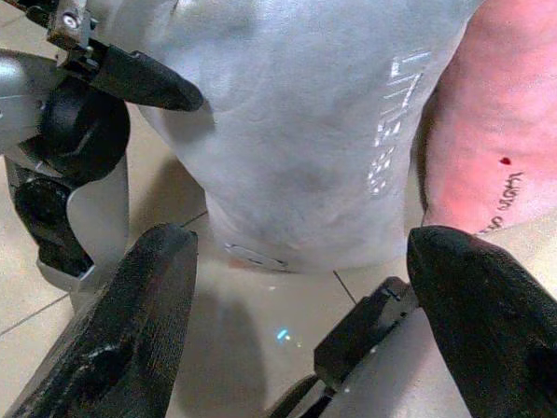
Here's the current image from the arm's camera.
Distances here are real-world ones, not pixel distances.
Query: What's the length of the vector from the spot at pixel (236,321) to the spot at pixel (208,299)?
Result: 5.5 centimeters
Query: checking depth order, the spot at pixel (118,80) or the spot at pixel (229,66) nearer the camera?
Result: the spot at pixel (118,80)
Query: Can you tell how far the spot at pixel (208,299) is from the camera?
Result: 57.5 centimeters
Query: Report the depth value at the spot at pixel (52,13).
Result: 15.4 centimeters
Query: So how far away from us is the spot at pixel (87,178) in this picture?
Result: 32.9 centimeters
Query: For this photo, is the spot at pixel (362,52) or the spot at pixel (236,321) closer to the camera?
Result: the spot at pixel (362,52)
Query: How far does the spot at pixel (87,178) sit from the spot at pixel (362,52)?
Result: 25.1 centimeters
